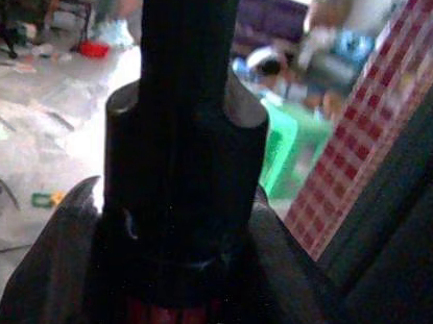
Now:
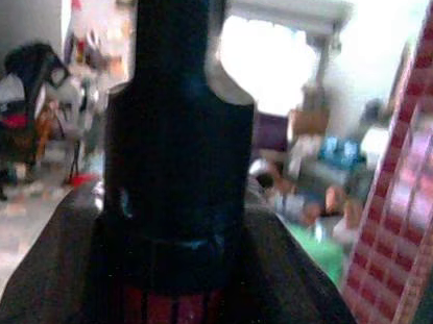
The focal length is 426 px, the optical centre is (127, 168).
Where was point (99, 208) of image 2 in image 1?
on the gripper
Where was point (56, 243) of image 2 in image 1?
on the gripper
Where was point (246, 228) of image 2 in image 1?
on the gripper
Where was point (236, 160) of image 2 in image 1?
on the gripper
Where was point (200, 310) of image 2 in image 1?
on the gripper
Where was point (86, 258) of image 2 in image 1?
on the gripper
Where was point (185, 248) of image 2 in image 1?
on the gripper
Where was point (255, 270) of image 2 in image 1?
on the gripper
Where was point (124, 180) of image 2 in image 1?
on the gripper
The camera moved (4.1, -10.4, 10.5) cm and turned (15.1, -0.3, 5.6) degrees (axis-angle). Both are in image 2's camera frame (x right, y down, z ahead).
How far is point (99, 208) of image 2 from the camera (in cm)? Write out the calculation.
In image 1: it moves with the camera, so can't triangulate
Estimated depth ≈ 7.1 cm
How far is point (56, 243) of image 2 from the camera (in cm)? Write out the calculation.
In image 1: it moves with the camera, so can't triangulate
Estimated depth ≈ 6.6 cm
